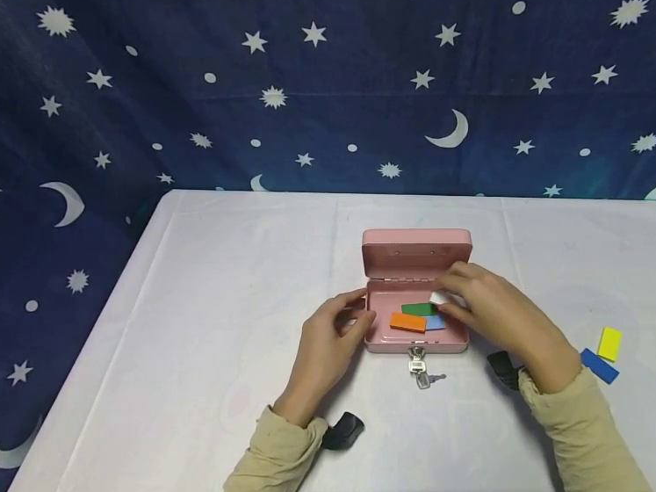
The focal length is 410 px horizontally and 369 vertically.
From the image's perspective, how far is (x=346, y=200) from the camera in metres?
0.663

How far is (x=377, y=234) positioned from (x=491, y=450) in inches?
11.25

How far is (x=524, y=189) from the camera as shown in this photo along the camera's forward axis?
0.619m

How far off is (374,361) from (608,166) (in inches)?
18.17

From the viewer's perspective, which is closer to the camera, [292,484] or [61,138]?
[292,484]

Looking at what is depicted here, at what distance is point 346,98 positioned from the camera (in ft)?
1.745

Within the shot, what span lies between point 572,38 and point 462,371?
45.0 centimetres

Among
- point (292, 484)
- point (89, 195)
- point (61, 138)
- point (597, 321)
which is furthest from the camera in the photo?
point (89, 195)

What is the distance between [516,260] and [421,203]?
0.590 feet

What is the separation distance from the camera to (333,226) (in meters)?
0.634

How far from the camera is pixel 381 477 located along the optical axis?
43.2 cm

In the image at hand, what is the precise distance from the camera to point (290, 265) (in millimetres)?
605

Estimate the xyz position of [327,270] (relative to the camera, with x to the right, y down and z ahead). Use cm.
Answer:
(0.0, 3.9, 59.3)

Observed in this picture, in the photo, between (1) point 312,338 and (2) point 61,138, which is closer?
(1) point 312,338

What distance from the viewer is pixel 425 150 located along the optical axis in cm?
58.6

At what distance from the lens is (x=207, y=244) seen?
25.38 inches

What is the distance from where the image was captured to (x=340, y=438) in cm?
43.0

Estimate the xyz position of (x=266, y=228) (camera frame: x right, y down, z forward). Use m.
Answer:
(-0.093, -0.031, 0.647)

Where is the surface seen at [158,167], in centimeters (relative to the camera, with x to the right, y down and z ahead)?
(-27.9, -14.6, 71.1)

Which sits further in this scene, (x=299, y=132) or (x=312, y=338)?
(x=299, y=132)

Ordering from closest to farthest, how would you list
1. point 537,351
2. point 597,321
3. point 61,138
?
point 537,351, point 597,321, point 61,138

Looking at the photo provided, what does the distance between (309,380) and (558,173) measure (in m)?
0.485

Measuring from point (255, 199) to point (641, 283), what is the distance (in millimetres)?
587
